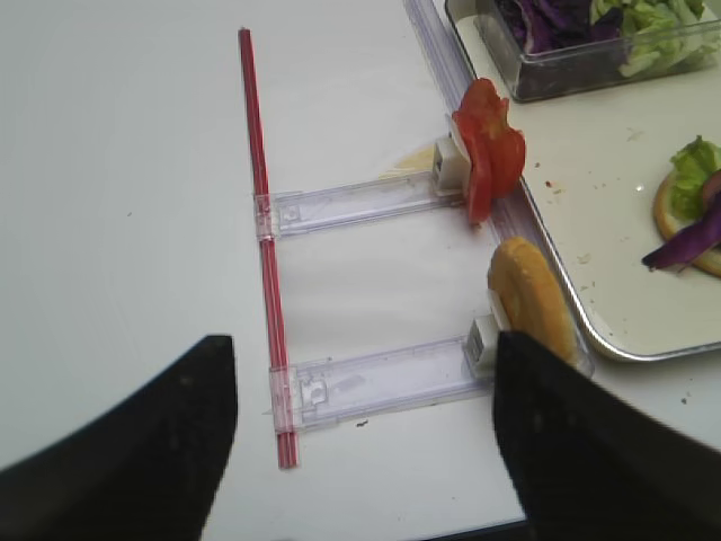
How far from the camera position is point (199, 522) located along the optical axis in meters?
0.099

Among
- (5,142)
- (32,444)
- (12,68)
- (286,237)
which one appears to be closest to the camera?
(32,444)

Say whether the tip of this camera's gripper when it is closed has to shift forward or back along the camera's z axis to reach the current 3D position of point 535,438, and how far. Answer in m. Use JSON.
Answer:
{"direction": "back", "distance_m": 0.024}

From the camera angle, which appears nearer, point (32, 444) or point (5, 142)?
point (32, 444)

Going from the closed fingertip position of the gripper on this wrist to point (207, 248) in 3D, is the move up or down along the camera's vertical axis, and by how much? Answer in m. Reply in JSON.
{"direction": "up", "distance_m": 0.025}

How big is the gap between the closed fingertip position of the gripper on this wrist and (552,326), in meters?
0.155

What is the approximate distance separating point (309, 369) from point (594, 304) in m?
0.185

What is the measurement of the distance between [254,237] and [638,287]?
0.854ft

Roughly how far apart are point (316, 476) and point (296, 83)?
32.3 cm

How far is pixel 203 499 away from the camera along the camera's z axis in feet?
0.326

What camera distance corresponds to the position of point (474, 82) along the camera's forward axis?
1.316 feet

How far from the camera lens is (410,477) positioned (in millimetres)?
304

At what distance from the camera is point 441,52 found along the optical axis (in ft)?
1.623

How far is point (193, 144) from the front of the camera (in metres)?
0.450

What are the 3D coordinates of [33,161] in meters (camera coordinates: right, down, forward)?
(-0.265, -0.067, 0.449)

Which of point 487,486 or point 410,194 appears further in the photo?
point 410,194

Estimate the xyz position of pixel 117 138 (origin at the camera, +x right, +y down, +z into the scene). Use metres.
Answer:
(-0.202, -0.088, 0.459)

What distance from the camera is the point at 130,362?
1.150 feet

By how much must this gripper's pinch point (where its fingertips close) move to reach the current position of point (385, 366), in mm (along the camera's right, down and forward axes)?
(14, 47, 218)

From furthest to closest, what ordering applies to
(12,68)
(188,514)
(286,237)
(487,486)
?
(12,68)
(286,237)
(487,486)
(188,514)

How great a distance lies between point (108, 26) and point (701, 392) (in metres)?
0.576

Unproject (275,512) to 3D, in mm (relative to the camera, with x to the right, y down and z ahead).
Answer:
(-47, 144, 299)

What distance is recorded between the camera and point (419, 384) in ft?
1.088

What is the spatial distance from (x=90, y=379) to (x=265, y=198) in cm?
16.7

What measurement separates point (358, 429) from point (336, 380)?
32mm

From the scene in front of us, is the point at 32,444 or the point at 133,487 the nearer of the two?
the point at 133,487

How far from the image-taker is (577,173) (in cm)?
41.1
